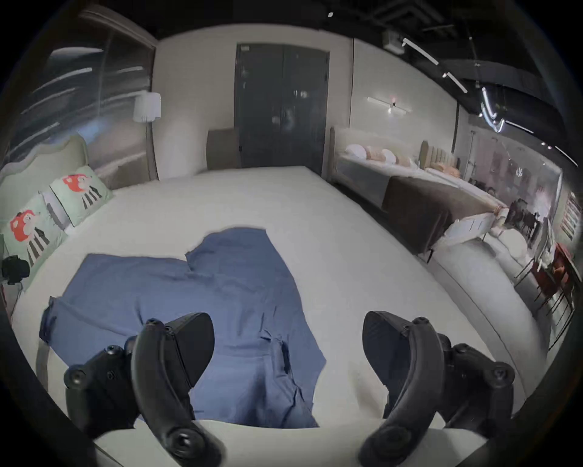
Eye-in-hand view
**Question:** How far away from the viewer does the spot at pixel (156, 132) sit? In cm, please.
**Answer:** Looks like 181 centimeters.

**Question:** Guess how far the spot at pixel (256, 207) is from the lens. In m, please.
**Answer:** 0.58 meters.

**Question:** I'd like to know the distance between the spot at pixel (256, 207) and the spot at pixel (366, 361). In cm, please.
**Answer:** About 53 centimeters apart.

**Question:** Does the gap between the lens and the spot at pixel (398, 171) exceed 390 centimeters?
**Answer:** no

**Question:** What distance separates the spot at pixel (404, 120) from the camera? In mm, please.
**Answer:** Estimated at 2497 millimeters.

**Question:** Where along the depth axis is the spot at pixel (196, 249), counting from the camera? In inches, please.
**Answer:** Its depth is about 14 inches.

